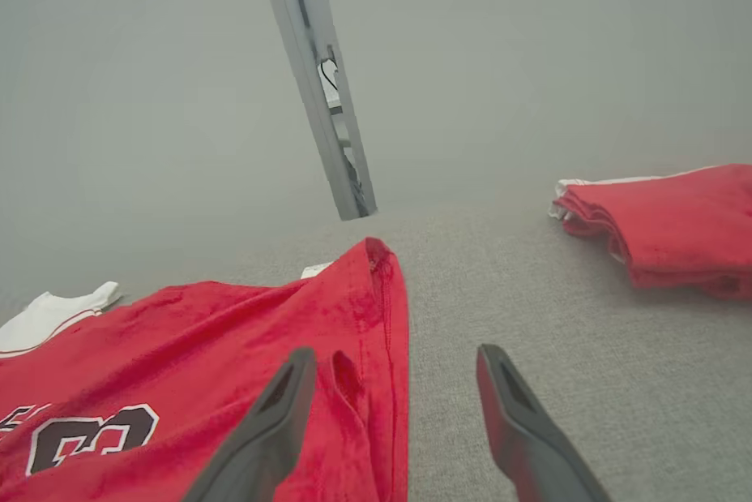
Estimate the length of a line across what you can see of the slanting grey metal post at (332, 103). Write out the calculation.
True size: about 7.2 cm
Endpoints: (305, 111), (350, 98)
Size in pixels = sqrt((350 - 305)^2 + (111 - 98)^2) = 47 px
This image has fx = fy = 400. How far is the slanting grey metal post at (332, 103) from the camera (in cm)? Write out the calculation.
Depth = focal length * true size / size in pixels = 400 * 7.2 / 47 = 61.3 cm
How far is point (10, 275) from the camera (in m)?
0.720
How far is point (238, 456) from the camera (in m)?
0.072
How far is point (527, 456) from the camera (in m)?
0.074
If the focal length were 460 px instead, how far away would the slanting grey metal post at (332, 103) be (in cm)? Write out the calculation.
Depth = focal length * true size / size in pixels = 460 * 7.2 / 47 = 70.5 cm
